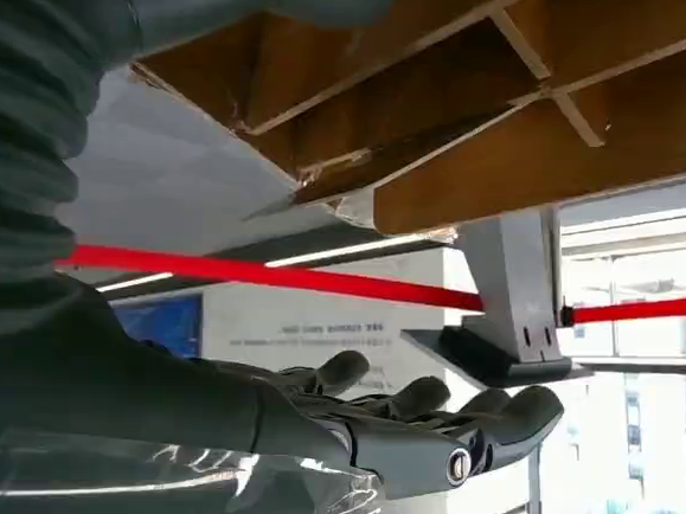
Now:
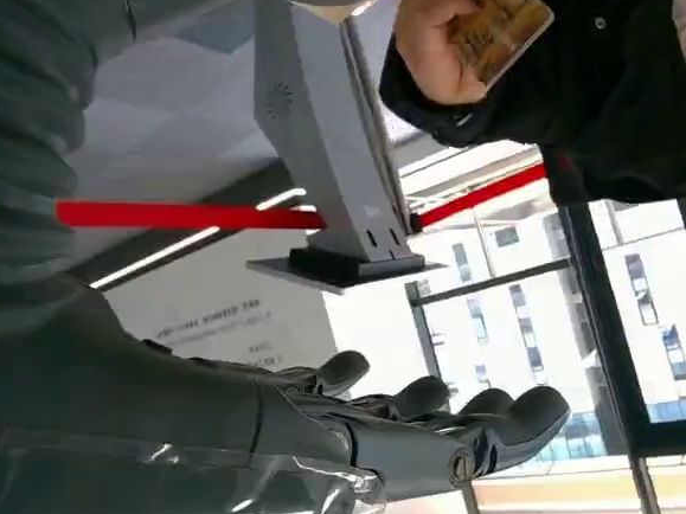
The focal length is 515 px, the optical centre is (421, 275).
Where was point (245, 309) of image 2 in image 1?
[368, 330]
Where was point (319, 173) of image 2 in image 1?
[491, 266]
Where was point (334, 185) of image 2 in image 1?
[504, 280]
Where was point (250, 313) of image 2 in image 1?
[372, 334]
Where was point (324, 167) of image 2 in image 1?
[498, 261]
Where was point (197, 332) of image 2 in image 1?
[319, 338]
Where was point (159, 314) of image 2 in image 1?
[290, 312]
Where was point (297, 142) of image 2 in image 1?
[475, 225]
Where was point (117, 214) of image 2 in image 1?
[311, 282]
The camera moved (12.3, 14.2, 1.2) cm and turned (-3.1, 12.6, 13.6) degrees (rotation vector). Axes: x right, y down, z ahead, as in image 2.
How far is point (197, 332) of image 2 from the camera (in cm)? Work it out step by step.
Same point in image 1: (319, 338)
Lens distortion: small
Without the rotation = (319, 338) rotated by (3.1, -12.6, -13.6) degrees = (212, 351)
Disparity in y = 351 - 332 = 19 px
Pixels from centre = 351 - 275 = 76 px
Depth = (focal length * move down - pixels from centre * move ahead) / disparity = (515 * 14.2 - 76 * 1.2) / 19 = (7313 - 91.2) / 19 = 7221.8 / 19 = 380.1 cm
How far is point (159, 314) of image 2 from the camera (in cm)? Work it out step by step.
Same point in image 1: (290, 312)
Lens distortion: small
Without the rotation = (290, 312) rotated by (3.1, -12.6, -13.6) degrees = (173, 332)
Disparity in y = 332 - 314 = 18 px
Pixels from centre = 332 - 275 = 57 px
Depth = (focal length * move down - pixels from centre * move ahead) / disparity = (515 * 14.2 - 57 * 1.2) / 18 = (7313 - 68.4) / 18 = 7244.6 / 18 = 402.5 cm
